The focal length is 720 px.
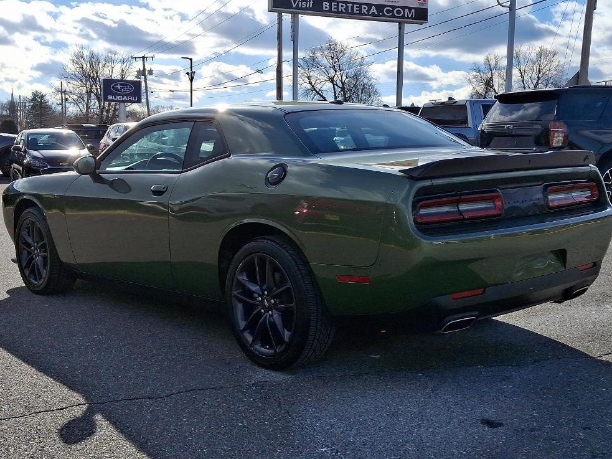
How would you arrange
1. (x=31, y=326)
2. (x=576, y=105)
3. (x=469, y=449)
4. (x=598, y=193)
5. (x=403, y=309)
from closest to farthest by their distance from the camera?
(x=469, y=449)
(x=403, y=309)
(x=598, y=193)
(x=31, y=326)
(x=576, y=105)

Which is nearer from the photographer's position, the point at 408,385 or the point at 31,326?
the point at 408,385

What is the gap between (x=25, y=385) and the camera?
3629mm

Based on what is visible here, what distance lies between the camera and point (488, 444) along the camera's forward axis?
285 cm

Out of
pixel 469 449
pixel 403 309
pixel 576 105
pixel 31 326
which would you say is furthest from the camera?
pixel 576 105

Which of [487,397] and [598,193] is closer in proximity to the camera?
[487,397]

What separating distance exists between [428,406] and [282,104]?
2.12m

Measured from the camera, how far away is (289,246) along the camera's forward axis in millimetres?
3650

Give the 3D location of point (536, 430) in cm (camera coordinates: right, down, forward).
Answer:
(96, 83, 298)

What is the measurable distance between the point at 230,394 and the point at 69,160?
50.9 feet

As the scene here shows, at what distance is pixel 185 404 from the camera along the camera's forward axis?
11.0 ft

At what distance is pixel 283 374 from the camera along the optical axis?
3.77 metres

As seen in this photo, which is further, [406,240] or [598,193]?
[598,193]

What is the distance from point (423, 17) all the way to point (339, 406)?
35940 mm

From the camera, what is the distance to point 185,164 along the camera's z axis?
14.3 feet

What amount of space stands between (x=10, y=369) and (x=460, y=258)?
247cm

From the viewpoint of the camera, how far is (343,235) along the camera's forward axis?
3.36 metres

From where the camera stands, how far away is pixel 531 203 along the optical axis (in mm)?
3609

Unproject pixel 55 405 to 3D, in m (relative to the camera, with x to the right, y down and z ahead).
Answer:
(-1.17, 0.82, 3.36)

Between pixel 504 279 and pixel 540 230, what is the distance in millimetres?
323

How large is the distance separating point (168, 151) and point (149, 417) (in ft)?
6.31

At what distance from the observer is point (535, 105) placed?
996 cm

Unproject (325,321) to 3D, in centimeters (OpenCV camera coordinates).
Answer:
(10, 46, 361)
